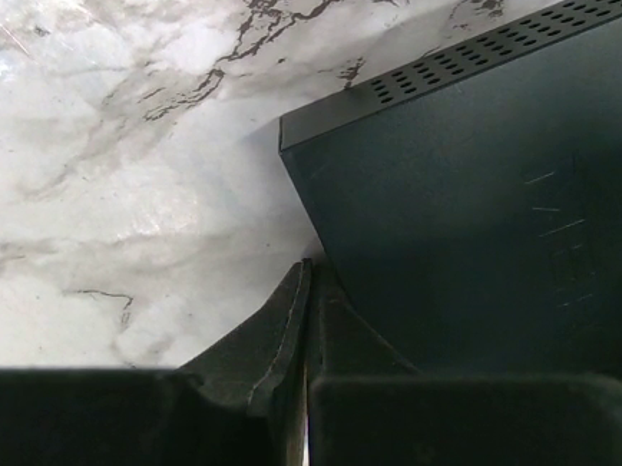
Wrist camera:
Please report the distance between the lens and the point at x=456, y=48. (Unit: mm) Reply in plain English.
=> Estimated at 121 mm.
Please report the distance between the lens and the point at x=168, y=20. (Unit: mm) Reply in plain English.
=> Estimated at 120 mm.
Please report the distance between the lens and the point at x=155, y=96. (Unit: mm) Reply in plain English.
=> Estimated at 128 mm.
